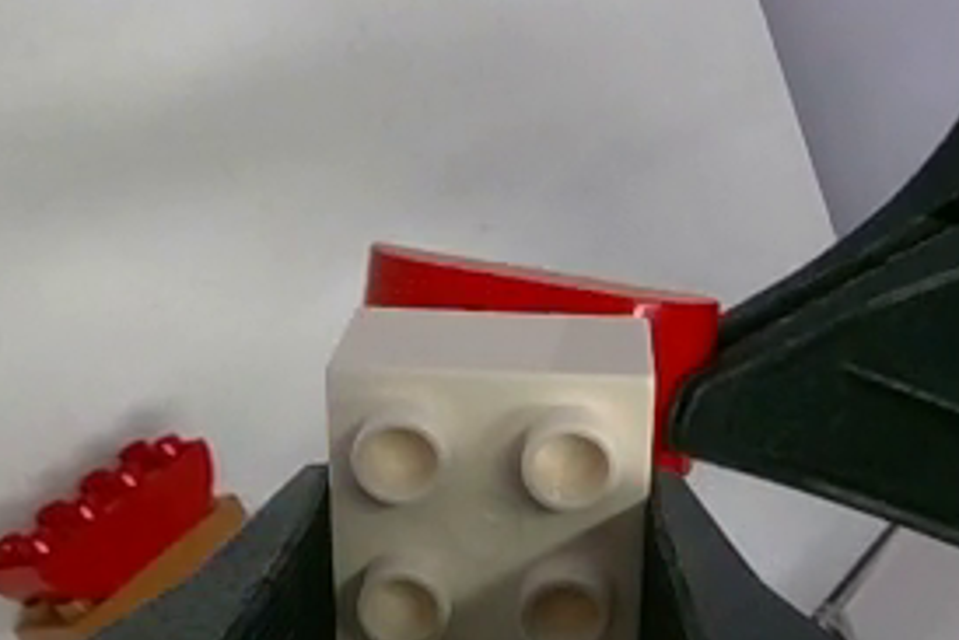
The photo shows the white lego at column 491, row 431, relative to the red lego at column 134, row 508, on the right.
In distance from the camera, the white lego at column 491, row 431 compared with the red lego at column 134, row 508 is closer.
